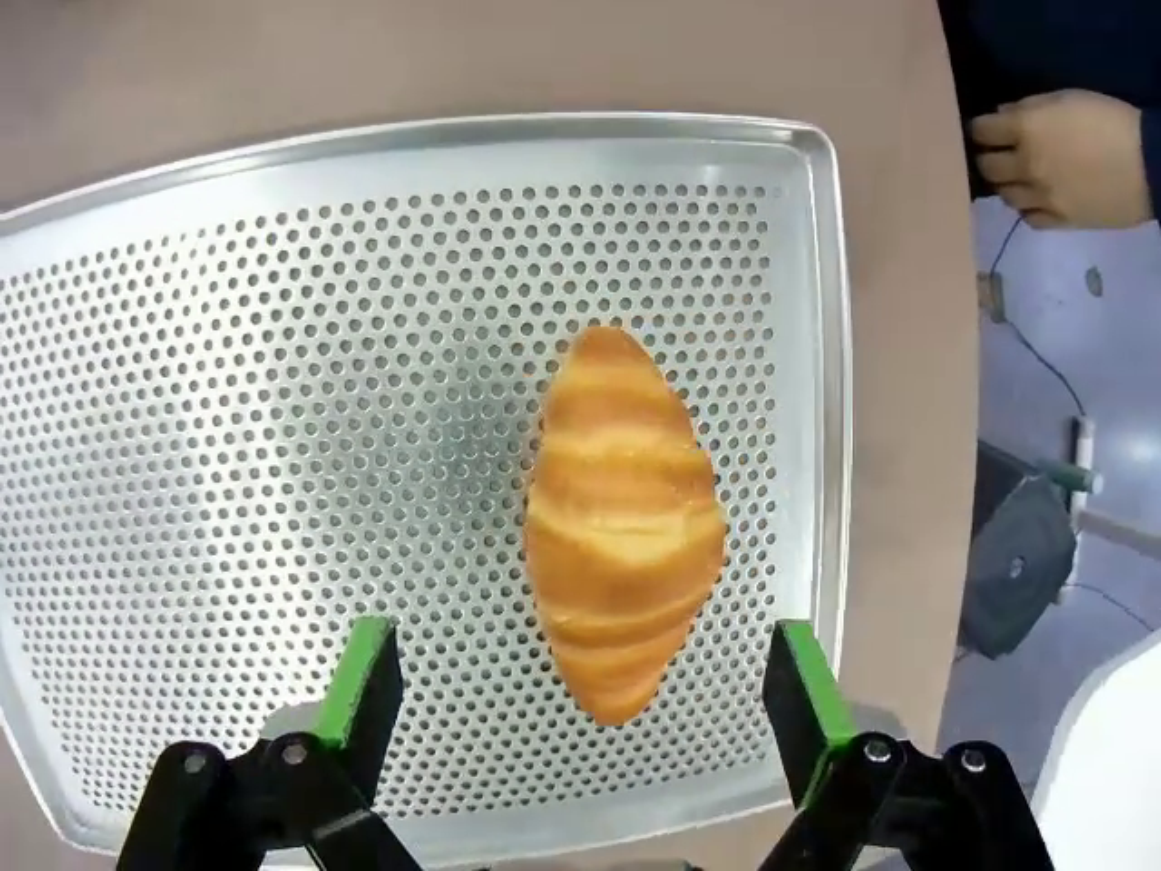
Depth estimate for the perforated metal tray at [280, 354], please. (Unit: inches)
9in from the camera.
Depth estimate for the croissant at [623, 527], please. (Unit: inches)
8in from the camera.
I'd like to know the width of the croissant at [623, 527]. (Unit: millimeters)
It's about 66mm across.
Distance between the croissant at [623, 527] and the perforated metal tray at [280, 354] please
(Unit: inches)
The distance is about 5in.
